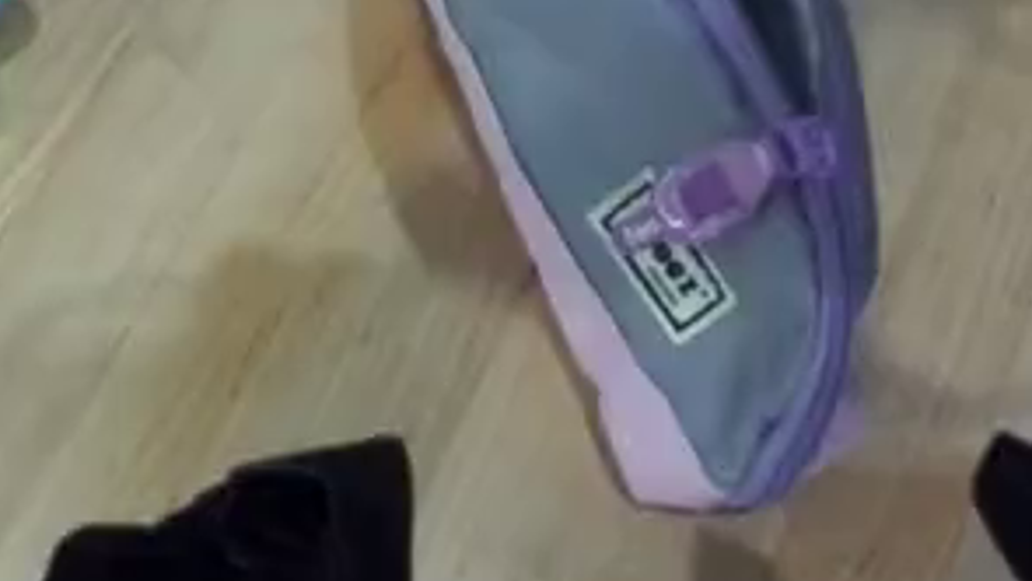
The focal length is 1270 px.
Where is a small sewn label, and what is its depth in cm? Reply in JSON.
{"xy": [683, 292], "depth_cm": 30.2}
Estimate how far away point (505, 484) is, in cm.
34.2
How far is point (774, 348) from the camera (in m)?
0.289
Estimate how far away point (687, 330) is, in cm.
30.4
